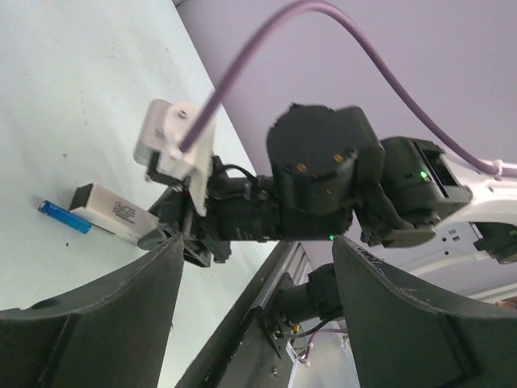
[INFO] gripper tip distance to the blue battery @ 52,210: 20.7 centimetres
